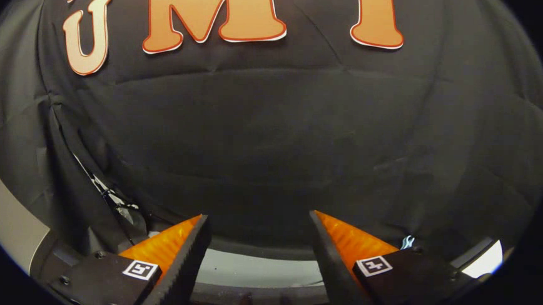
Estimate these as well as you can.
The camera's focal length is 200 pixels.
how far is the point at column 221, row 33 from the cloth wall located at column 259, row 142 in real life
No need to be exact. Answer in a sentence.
The distance from the cloth wall located at column 259, row 142 to the point at column 221, row 33 is 14 inches.

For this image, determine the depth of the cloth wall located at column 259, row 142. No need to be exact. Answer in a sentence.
Relative to the camera, the cloth wall located at column 259, row 142 sits at a depth of 22 inches.

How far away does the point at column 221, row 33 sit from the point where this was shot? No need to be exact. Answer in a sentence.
From the look of it, the point at column 221, row 33 is 16 inches from the camera.

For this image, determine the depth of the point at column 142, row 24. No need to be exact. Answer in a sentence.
From where the picture was taken, the point at column 142, row 24 is about 14 inches away.

